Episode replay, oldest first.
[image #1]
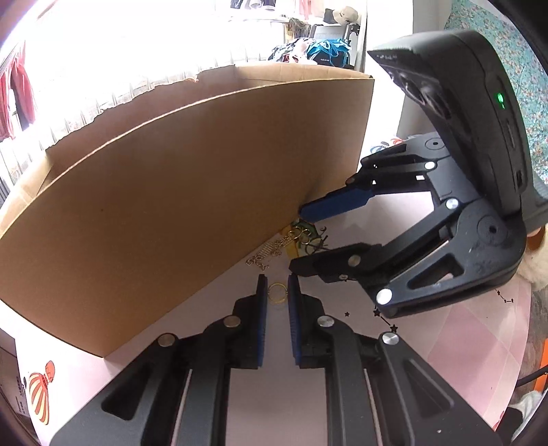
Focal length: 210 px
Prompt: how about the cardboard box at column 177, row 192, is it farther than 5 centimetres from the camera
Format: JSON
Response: {"value": true}

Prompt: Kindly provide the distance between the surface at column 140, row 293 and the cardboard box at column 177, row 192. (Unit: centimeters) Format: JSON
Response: {"value_cm": 7.0}

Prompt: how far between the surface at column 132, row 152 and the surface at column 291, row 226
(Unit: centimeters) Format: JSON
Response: {"value_cm": 14.1}

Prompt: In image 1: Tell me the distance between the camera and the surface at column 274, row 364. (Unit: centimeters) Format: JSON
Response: {"value_cm": 11.0}

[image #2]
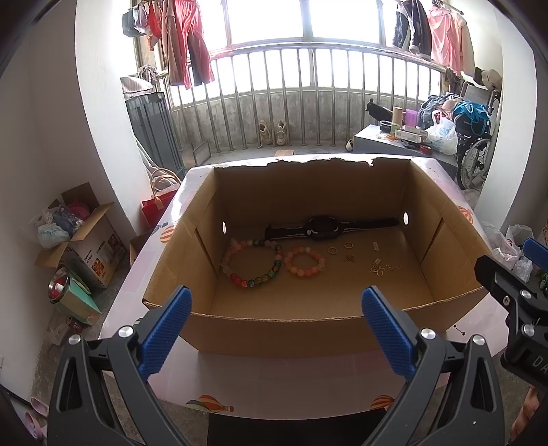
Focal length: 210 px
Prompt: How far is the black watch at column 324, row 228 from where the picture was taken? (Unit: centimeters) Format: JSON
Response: {"value_cm": 30.1}

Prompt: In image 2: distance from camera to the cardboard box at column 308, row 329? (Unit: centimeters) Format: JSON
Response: {"value_cm": 12.2}

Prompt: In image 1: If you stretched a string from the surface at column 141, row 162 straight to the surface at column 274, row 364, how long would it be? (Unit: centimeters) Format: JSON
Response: {"value_cm": 12.8}

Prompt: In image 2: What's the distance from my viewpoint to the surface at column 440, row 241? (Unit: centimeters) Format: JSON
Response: {"value_cm": 19.1}

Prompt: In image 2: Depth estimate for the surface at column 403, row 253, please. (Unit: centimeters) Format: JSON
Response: {"value_cm": 26.3}

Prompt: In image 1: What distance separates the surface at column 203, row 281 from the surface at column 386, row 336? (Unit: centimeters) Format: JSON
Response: {"value_cm": 12.5}

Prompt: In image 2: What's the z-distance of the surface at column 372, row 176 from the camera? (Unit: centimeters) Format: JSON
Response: {"value_cm": 27.1}

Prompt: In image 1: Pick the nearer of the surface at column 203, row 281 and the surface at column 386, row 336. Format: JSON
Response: {"value": "surface at column 386, row 336"}

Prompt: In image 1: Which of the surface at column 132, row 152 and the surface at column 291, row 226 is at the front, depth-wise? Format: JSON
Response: {"value": "surface at column 132, row 152"}

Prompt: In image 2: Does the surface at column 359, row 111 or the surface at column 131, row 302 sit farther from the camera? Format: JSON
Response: {"value": "surface at column 359, row 111"}

